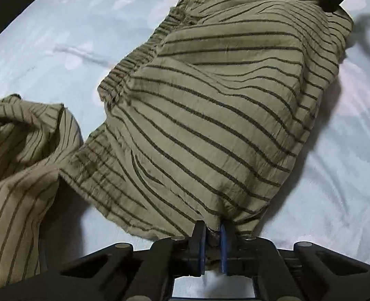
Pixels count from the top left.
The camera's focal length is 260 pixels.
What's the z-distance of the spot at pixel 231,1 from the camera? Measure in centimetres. 24.6
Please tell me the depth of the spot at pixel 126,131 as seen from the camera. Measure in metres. 0.213
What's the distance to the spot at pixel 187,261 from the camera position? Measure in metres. 0.089
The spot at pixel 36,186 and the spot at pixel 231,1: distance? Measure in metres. 0.266
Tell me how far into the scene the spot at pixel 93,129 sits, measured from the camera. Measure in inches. 11.3
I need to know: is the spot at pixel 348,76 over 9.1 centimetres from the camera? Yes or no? yes
